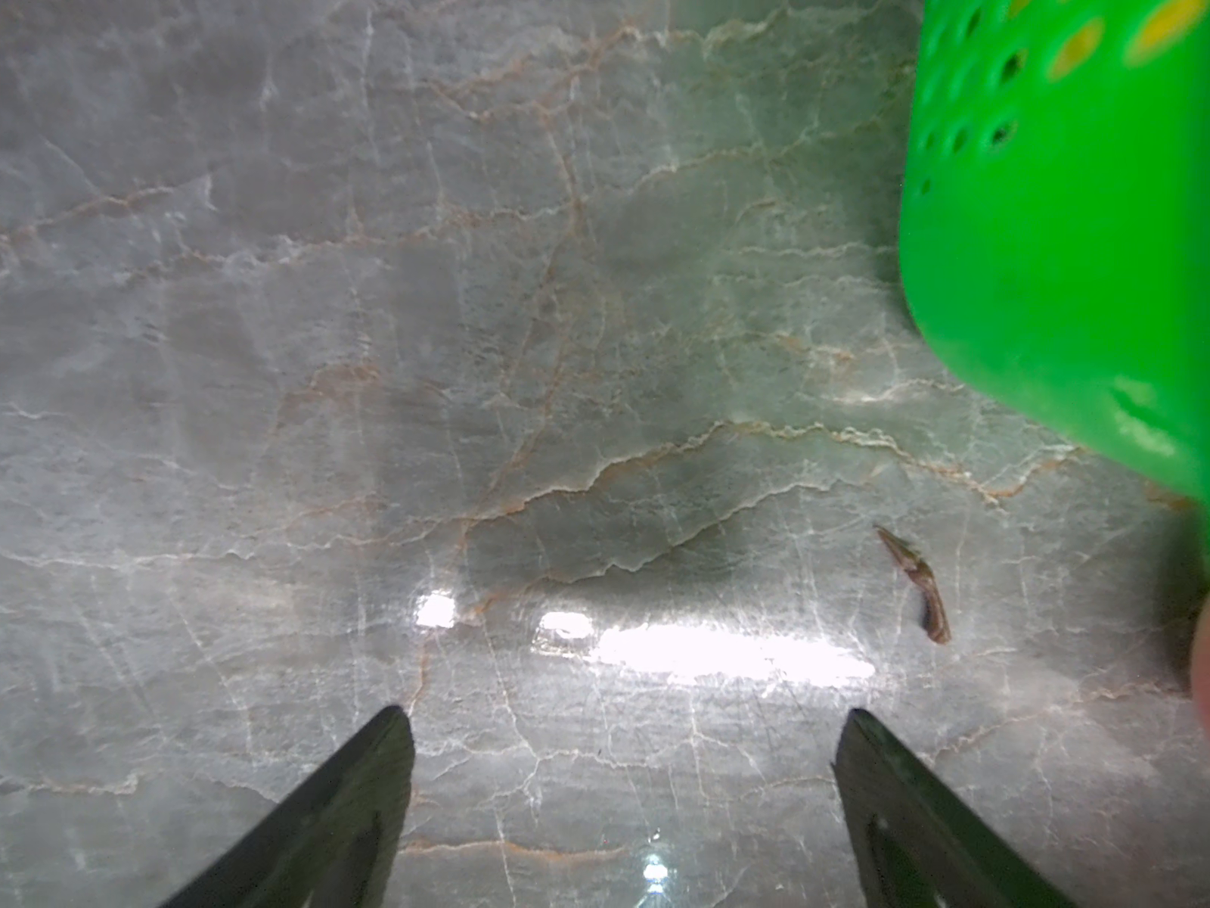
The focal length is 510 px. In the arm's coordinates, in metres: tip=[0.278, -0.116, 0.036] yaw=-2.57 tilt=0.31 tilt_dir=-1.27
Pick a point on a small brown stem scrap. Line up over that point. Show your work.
Small brown stem scrap: at (935, 622)
Going straight down, the gripper lands at: (606, 649)
Gap right in the picture: about 0.082 m
Gap up in the picture: about 0.004 m
Picture right, in the arm's axes = (cos(yaw), sin(yaw)) = (cos(-2.57), sin(-2.57)) = (-0.841, -0.541)
Picture up, in the arm's axes = (-sin(yaw), cos(yaw)) = (0.541, -0.841)
Move = gap right * picture right + gap up * picture up = 0.082 * (-0.841, -0.541) + 0.004 * (0.541, -0.841) = (-0.067, -0.048) m
New position = tip + move = (0.278, -0.116) + (-0.067, -0.048) = (0.211, -0.164) m
Length of the move = sqrt((-0.067)^2 + (-0.048)^2) = 0.082 m
Lined up already (within 0.02 m)? 0.082 >= 0.02, so no
